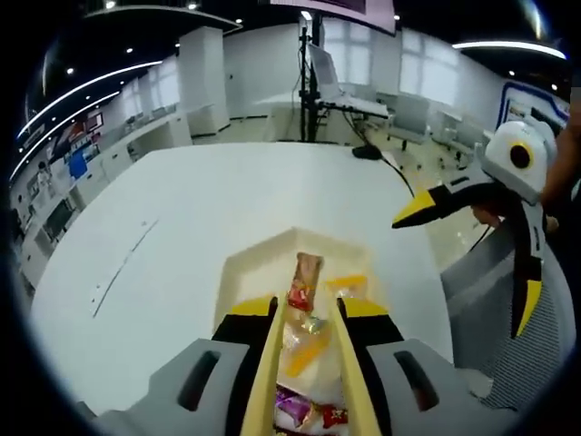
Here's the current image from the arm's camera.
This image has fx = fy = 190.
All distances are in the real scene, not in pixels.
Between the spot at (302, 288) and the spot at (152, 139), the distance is 3239 mm.
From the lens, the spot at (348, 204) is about 381 mm away.
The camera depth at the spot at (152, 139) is 2083 mm.
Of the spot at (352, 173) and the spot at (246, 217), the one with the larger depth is the spot at (352, 173).
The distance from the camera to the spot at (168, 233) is 316 mm.
